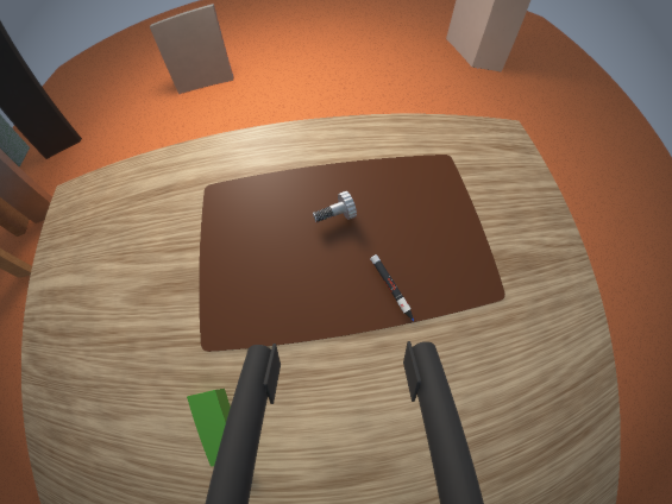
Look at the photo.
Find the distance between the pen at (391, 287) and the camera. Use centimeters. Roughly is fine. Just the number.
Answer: 35
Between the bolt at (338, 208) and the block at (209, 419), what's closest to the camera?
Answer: block
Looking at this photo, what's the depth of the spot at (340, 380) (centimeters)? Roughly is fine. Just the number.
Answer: 31
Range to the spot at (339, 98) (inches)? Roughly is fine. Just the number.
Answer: 56
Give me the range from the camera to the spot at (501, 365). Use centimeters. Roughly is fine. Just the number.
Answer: 31
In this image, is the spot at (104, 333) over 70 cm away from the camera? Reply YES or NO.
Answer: NO.
